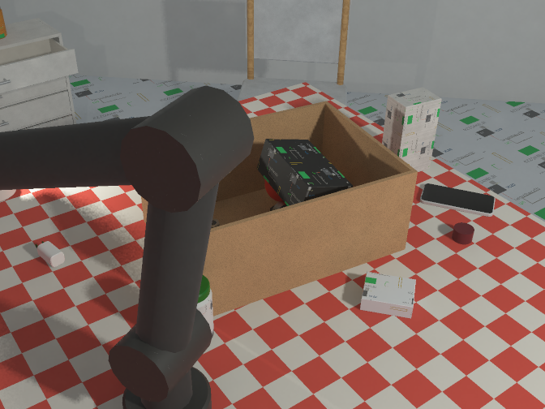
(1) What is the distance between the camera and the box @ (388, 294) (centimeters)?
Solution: 109.2
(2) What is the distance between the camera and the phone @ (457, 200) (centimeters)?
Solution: 135.4
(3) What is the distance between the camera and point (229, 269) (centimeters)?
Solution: 104.5
